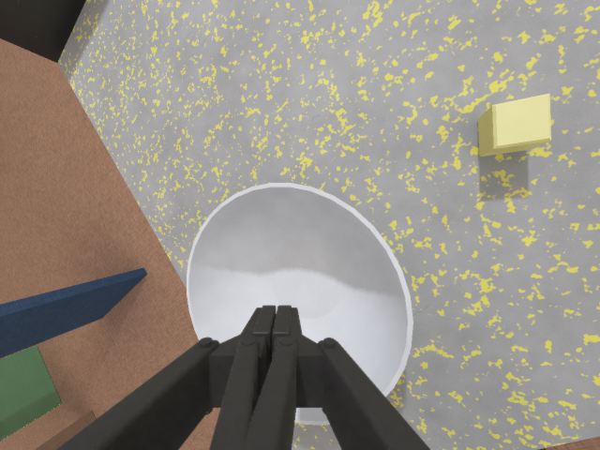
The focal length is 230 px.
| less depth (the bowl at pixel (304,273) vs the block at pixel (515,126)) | The block |
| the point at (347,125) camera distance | 20.4 centimeters |
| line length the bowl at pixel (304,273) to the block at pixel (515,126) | 19.1 centimeters |
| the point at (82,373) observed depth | 162.6 centimeters |
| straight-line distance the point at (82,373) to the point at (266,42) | 242.6 centimeters |
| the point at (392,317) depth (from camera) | 16.3 centimeters |
